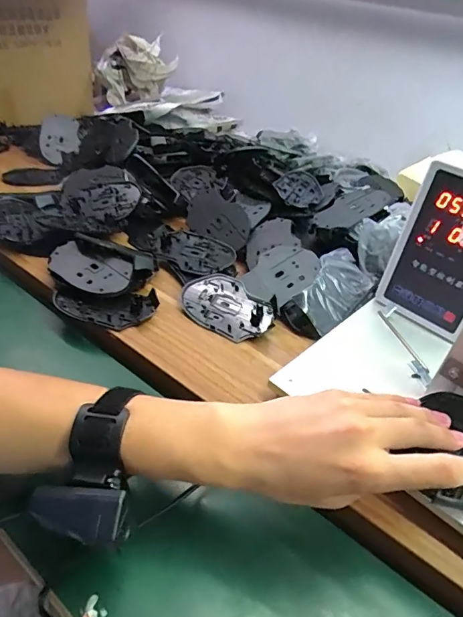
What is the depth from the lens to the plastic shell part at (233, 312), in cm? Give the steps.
Edge pixels: (185, 284), (270, 327)
Physical size parallel to the image plane ≈ 11.2 cm
Size in pixels = √((270 − 185)² + (327 − 284)²) = 95 px
Focal length ≈ 430 px
Depth = focal length × physical size ÷ size in pixels = 430 × 11.2 ÷ 95 = 50.7 cm
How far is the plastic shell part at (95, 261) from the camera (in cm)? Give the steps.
Edge pixels: (50, 254), (146, 281)
Physical size parallel to the image plane ≈ 12.0 cm
Size in pixels = √((146 − 50)² + (281 − 254)²) = 100 px
Depth = focal length × physical size ÷ size in pixels = 430 × 12.0 ÷ 100 = 51.6 cm
